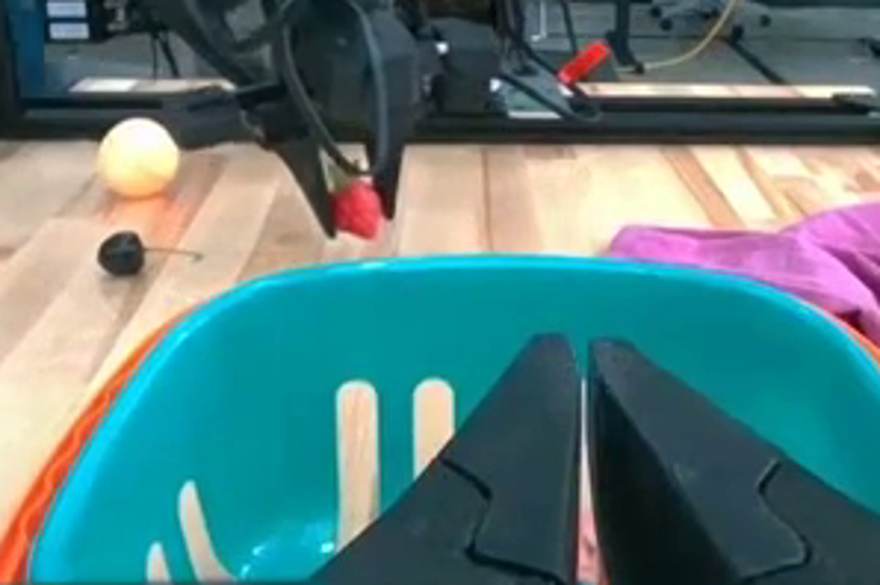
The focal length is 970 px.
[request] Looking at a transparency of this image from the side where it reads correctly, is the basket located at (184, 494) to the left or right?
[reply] left
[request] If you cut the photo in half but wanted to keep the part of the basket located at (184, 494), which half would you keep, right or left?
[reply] left
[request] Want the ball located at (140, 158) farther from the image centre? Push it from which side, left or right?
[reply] right
